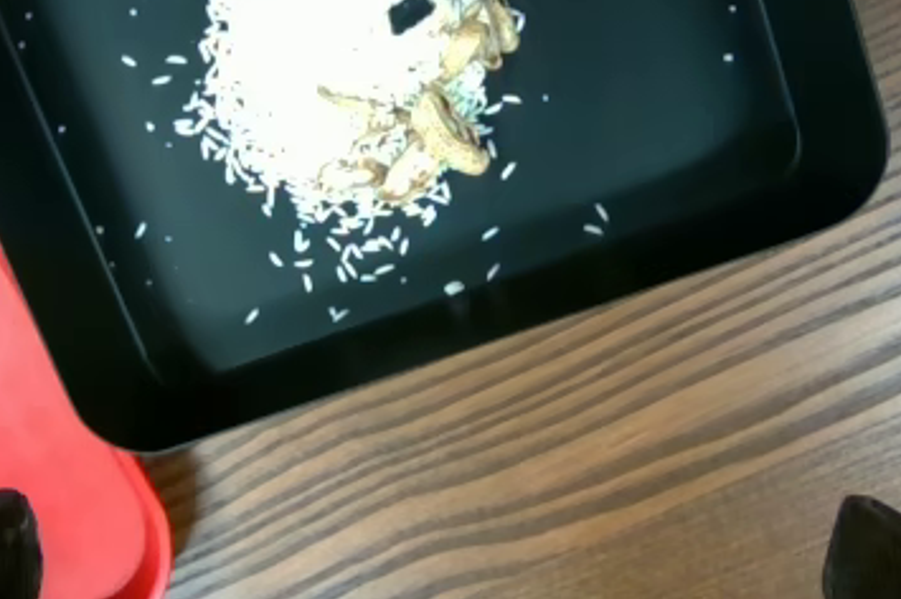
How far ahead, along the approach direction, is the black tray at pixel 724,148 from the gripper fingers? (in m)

0.197 metres

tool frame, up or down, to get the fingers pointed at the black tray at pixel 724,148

Down

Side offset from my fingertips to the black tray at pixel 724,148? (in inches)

Right by 3.9 inches

